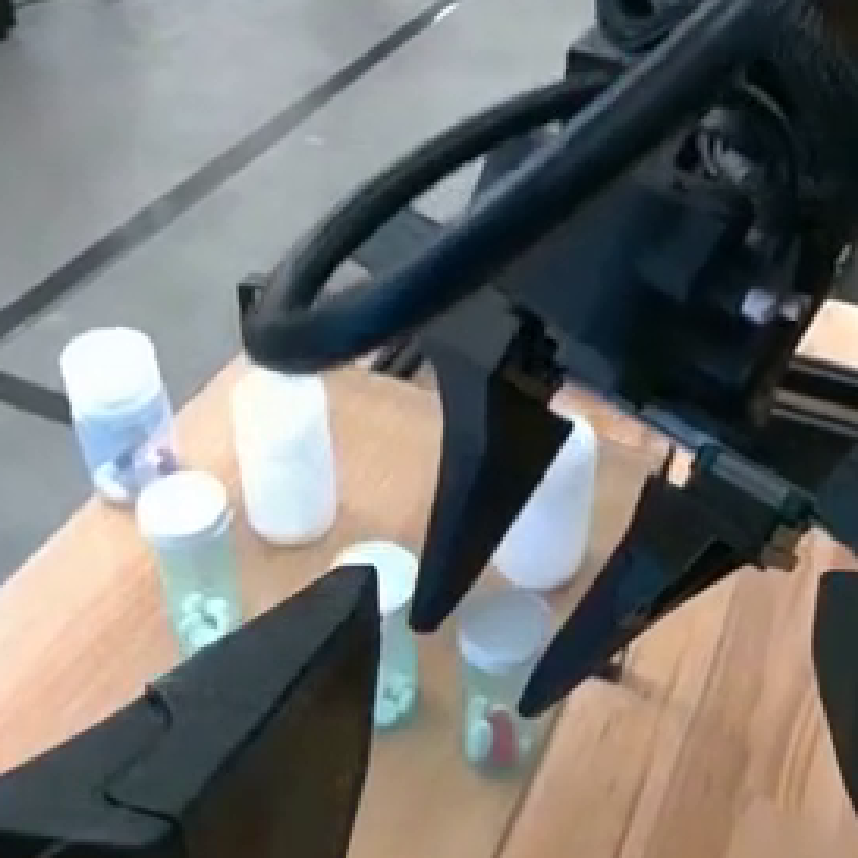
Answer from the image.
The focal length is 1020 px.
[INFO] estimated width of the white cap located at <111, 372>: 3.1 cm.
